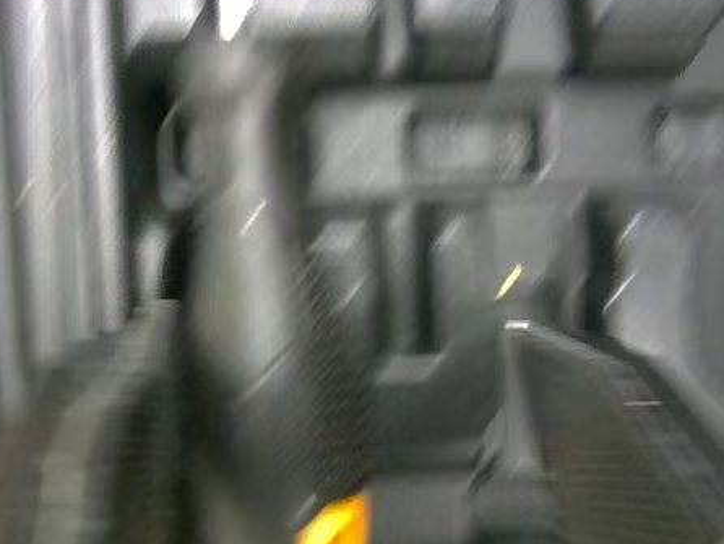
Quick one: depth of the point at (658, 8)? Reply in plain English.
The distance from the camera to the point at (658, 8) comes out to 10.7 centimetres.
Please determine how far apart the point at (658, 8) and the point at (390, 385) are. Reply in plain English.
The distance of the point at (658, 8) from the point at (390, 385) is about 7.4 centimetres.
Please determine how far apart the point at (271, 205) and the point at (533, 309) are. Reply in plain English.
A straight line from the point at (271, 205) to the point at (533, 309) would be 4.0 centimetres long.
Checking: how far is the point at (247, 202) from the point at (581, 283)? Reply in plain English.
The distance from the point at (247, 202) to the point at (581, 283) is 5.9 centimetres.
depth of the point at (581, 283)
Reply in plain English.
Along the camera's viewing axis, the point at (581, 283) is 10.8 centimetres out.
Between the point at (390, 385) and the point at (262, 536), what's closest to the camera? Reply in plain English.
Between the point at (390, 385) and the point at (262, 536), the one more in the foreground is the point at (262, 536).
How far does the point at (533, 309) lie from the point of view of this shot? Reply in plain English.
From where the picture was taken, the point at (533, 309) is about 9.3 centimetres away.
